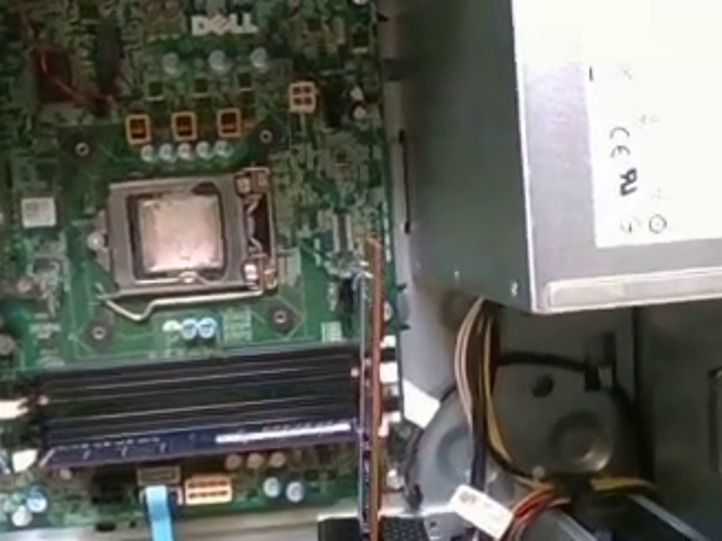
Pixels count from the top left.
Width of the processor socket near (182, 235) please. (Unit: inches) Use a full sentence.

The breadth of the processor socket near (182, 235) is about 1.9 inches.

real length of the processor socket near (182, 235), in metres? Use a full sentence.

In real life, the processor socket near (182, 235) is about 0.067 metres long.

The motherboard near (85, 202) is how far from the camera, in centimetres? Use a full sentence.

The estimated depth of the motherboard near (85, 202) from the camera is 35.6 centimetres.

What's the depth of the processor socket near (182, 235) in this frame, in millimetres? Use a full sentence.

The processor socket near (182, 235) lies at roughly 355 millimetres from the camera.

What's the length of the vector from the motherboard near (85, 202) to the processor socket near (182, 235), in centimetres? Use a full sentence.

In the real scene, the motherboard near (85, 202) and the processor socket near (182, 235) are separated by 4.2 centimetres, point to point.

